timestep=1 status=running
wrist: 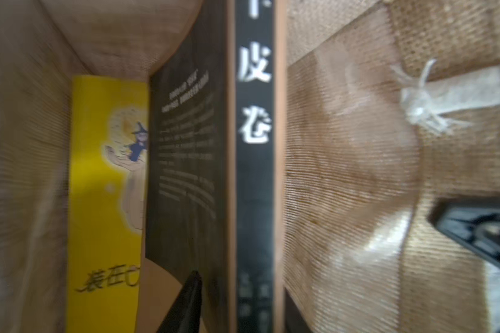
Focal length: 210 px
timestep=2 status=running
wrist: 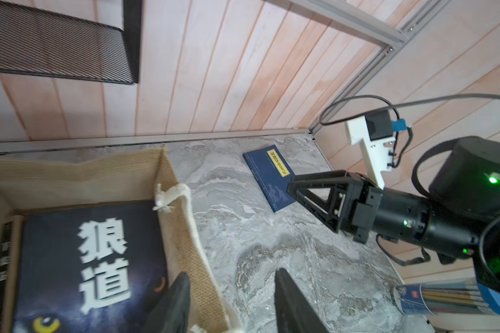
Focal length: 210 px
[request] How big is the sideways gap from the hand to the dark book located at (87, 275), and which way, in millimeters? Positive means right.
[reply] -166
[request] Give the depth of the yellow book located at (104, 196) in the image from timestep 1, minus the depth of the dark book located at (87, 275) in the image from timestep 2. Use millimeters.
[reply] -47
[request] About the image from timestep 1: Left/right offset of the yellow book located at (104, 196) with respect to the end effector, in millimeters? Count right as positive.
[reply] -117
